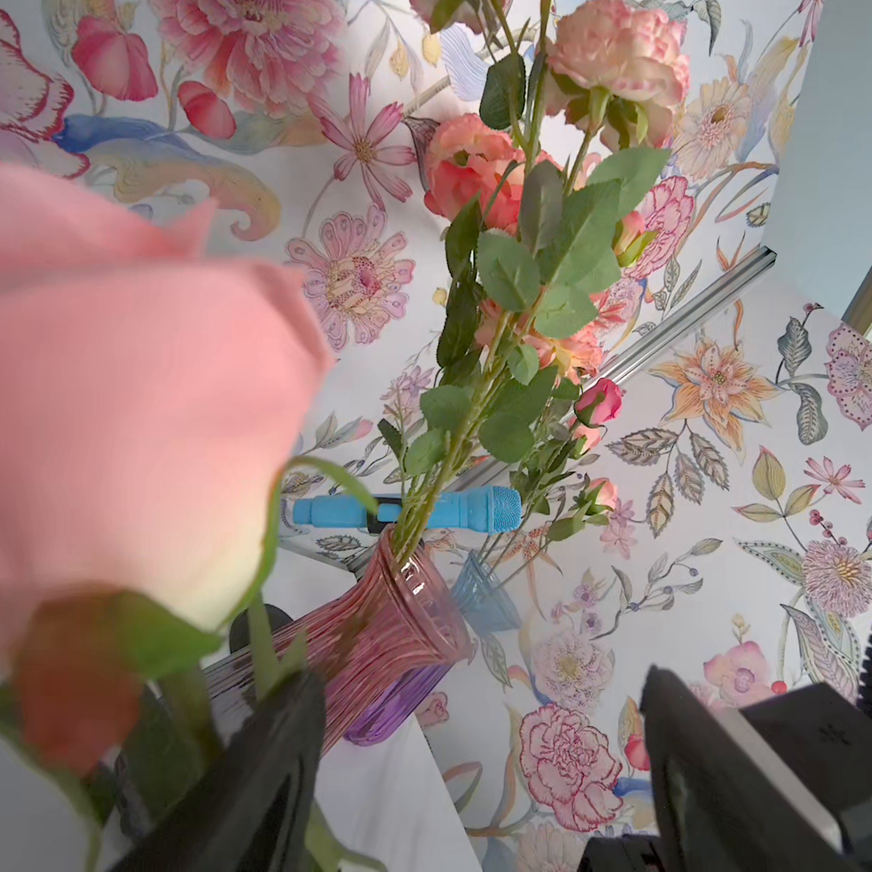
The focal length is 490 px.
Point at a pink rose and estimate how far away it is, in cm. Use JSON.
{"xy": [572, 769], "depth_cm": 71.2}
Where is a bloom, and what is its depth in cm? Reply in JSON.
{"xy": [356, 274], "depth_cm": 49.4}
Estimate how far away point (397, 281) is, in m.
0.527
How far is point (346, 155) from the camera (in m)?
0.411
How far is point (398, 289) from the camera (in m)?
0.536
